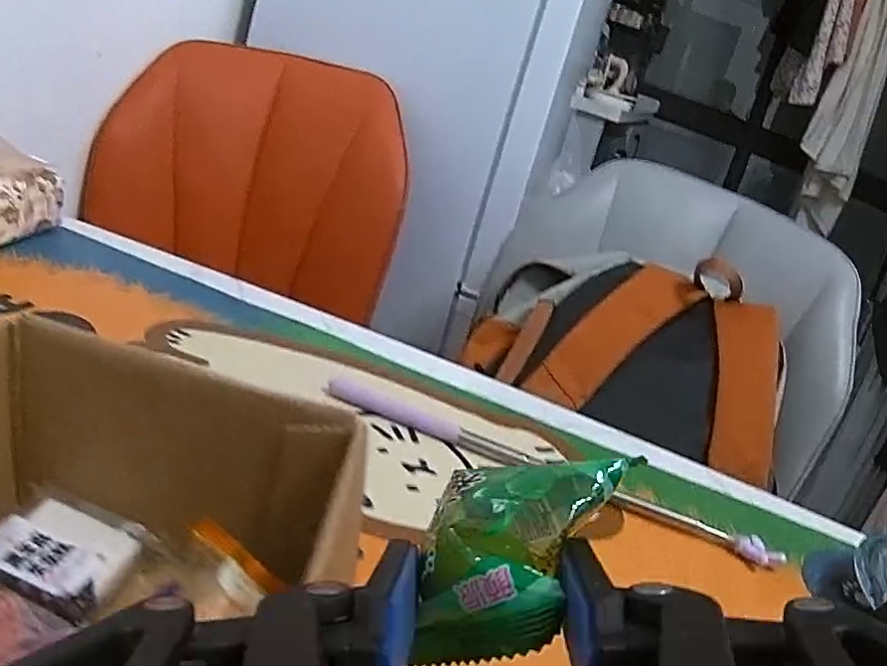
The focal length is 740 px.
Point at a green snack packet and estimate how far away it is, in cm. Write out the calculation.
Pixel: (500, 527)
Opposite edges: (434, 517), (555, 575)
Span in the image = √((555 − 434)² + (575 − 517)²) = 134 px
Real span ≈ 2.7 cm
Depth = focal length × real span ÷ span in the image = 740 × 2.7 ÷ 134 = 14.9 cm
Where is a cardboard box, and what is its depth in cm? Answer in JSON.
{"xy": [136, 432], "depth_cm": 26.5}
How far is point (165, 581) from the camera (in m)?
0.268
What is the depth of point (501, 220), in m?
1.128
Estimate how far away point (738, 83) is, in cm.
297.4
